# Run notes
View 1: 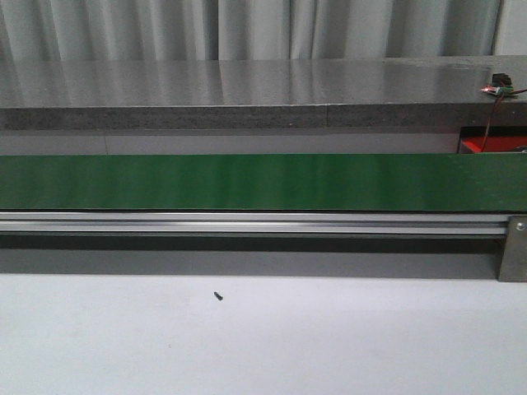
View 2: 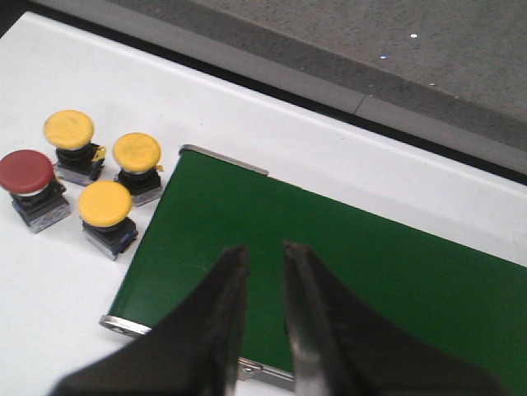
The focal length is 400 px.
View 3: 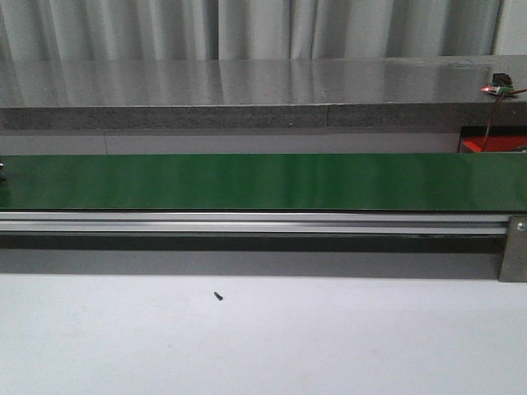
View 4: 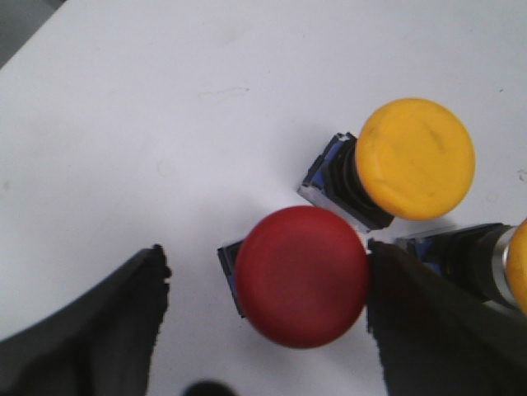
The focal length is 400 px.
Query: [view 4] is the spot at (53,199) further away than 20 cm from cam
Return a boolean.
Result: false
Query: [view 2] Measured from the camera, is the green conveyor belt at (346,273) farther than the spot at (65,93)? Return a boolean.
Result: false
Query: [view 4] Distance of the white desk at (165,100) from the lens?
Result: Around 18.8 cm.
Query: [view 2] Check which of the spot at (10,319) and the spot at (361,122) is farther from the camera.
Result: The spot at (361,122), by depth.
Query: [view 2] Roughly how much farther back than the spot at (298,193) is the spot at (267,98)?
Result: 14.1 cm behind.
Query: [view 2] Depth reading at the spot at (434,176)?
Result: 49.7 cm.
